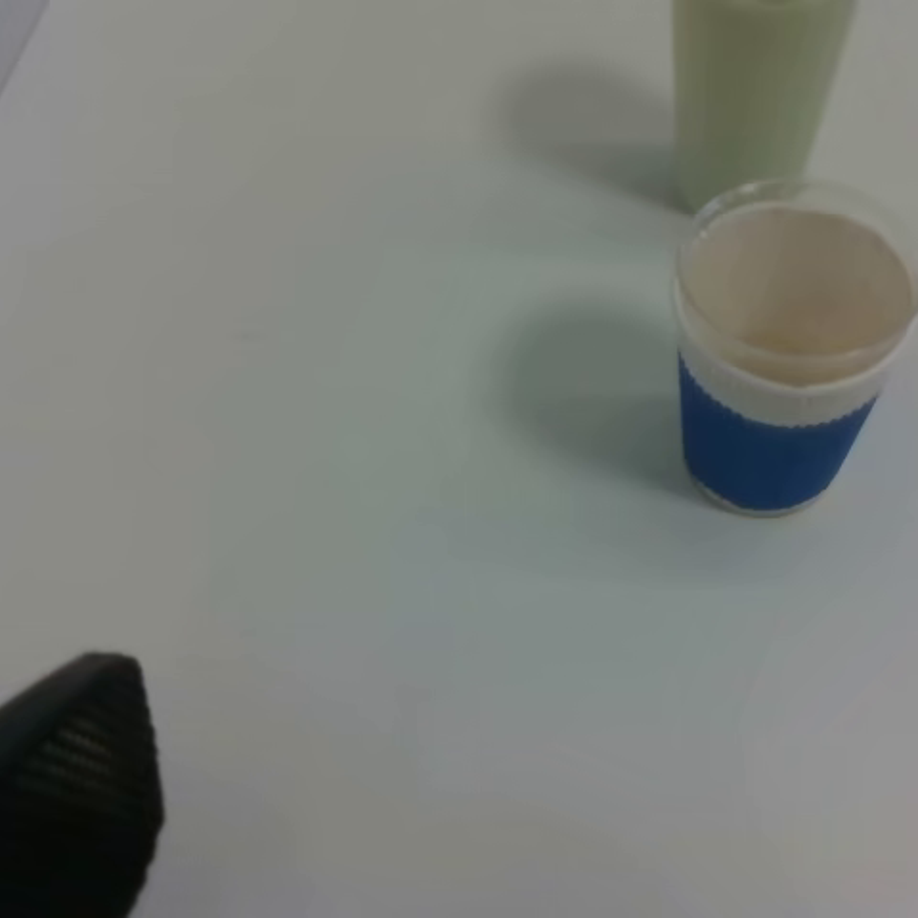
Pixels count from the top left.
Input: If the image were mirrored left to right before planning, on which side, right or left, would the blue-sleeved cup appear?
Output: Left
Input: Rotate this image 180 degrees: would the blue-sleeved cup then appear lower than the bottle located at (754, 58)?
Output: No
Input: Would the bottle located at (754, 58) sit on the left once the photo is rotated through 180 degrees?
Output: Yes
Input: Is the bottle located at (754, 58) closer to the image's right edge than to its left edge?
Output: Yes
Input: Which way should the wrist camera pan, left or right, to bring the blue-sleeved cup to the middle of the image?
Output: Right
